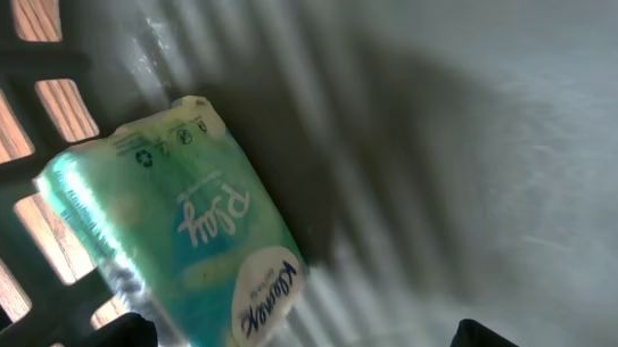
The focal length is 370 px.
What's the grasp width for the green tissue pack at (180, 250)? No need to be exact.
Answer:
7 cm.
How far away does the green tissue pack at (180, 250) sit from the point where this was shot? No need to be exact.
Answer:
9 cm.
